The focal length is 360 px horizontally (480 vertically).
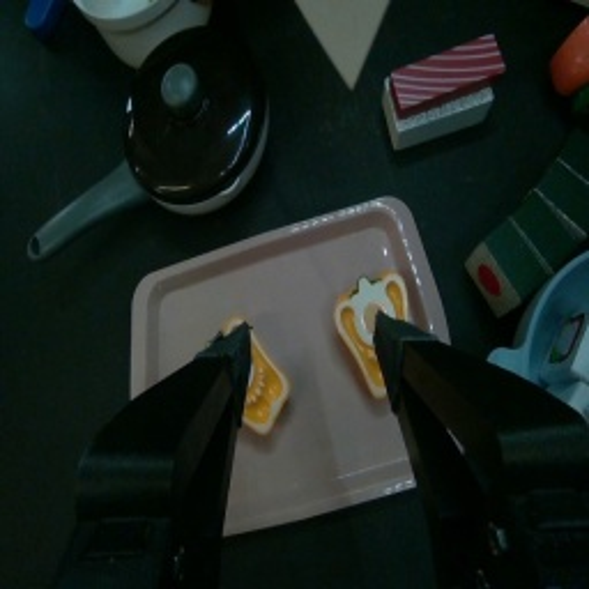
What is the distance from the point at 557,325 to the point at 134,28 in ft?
1.107

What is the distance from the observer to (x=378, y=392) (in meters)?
0.229

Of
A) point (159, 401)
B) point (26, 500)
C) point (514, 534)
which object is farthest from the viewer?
point (26, 500)

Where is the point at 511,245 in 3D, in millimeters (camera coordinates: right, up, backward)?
(131, 22, -218)

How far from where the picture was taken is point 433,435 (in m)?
0.113

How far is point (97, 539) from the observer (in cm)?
6.8

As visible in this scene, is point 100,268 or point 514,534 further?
point 100,268

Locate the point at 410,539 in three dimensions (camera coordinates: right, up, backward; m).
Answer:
(0.071, -0.116, -0.224)

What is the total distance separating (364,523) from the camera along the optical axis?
229mm

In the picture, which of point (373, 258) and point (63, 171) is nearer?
point (373, 258)

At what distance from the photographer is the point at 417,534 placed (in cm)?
22.4

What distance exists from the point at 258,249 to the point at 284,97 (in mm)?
108

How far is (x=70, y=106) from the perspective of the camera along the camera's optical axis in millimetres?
345

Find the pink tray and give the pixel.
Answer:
[300,254]

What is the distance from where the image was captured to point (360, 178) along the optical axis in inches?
11.05

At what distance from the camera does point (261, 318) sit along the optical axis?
10.55 inches

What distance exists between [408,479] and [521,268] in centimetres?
11.9

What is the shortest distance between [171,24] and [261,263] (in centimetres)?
16.1
